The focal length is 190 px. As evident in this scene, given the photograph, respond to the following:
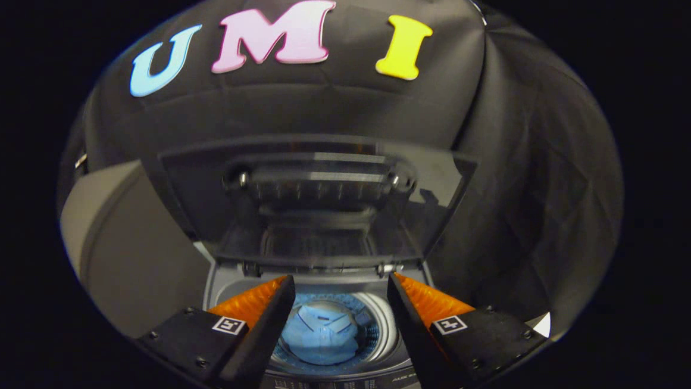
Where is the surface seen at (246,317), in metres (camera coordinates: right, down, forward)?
(-0.052, 0.073, 0.073)

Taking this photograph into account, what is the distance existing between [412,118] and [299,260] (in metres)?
0.661

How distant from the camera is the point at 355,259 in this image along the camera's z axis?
283 mm

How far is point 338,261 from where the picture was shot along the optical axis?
11.05 inches

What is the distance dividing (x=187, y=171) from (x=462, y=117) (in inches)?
35.38

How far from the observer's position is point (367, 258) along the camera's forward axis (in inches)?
11.32

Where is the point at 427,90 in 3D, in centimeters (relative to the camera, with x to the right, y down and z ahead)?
(29.5, -43.8, 56.7)

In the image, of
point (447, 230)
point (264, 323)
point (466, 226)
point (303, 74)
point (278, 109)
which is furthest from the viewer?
point (447, 230)

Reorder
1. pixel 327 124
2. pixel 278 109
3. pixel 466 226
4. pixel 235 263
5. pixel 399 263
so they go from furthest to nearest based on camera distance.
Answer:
pixel 466 226 > pixel 327 124 > pixel 278 109 > pixel 399 263 > pixel 235 263

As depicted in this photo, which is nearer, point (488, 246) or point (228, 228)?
point (228, 228)

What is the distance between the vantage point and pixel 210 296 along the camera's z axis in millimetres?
208

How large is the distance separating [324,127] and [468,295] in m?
1.050

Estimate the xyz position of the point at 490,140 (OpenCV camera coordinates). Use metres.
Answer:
(0.557, -0.245, 0.573)

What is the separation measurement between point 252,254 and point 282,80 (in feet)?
1.820

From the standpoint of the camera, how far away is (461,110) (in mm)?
633

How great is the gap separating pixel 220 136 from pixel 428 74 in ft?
2.526

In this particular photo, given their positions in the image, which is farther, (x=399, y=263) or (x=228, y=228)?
(x=399, y=263)

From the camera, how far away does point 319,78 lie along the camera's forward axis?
497 mm

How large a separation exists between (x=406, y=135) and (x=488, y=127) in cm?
34.8

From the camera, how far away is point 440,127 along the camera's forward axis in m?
0.688

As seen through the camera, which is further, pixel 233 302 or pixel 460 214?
pixel 460 214

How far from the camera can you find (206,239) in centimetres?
22.7

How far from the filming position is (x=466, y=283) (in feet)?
2.299
